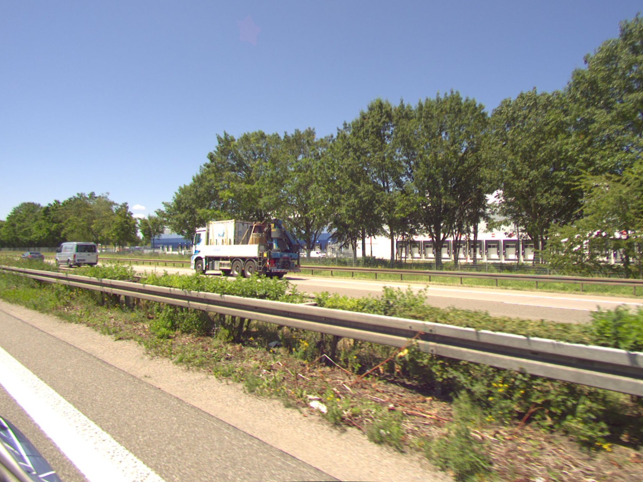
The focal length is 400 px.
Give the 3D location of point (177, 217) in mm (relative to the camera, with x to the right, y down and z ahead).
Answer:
(-23291, -3609, 65352)

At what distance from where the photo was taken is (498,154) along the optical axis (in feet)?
109

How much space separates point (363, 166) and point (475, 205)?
591 inches

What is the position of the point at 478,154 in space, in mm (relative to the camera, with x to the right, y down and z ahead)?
(14452, -7791, 36483)

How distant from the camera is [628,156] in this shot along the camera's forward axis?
1005 inches

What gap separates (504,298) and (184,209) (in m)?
60.7

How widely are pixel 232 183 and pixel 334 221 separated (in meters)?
27.1

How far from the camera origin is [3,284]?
50.5ft

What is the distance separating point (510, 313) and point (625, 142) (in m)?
23.3

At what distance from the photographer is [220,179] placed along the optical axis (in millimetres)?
64656

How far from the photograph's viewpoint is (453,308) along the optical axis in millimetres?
11167

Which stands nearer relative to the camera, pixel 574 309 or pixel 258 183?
pixel 574 309

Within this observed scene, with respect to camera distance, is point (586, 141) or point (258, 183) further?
point (258, 183)

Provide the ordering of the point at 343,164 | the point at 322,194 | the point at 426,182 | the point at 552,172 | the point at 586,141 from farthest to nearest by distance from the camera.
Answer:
the point at 322,194, the point at 343,164, the point at 426,182, the point at 552,172, the point at 586,141

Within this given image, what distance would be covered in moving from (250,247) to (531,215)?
31626 millimetres

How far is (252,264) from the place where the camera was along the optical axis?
81.2 ft

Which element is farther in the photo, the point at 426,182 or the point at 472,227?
the point at 472,227

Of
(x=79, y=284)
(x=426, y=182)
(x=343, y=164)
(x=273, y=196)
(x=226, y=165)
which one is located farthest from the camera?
(x=226, y=165)

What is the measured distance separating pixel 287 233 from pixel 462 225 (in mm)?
29297

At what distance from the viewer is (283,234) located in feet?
78.8

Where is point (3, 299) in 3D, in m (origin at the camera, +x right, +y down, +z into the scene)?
(-9.27, 1.66, 11.98)

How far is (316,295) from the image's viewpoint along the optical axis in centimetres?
1425

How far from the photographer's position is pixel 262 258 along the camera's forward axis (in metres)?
23.7
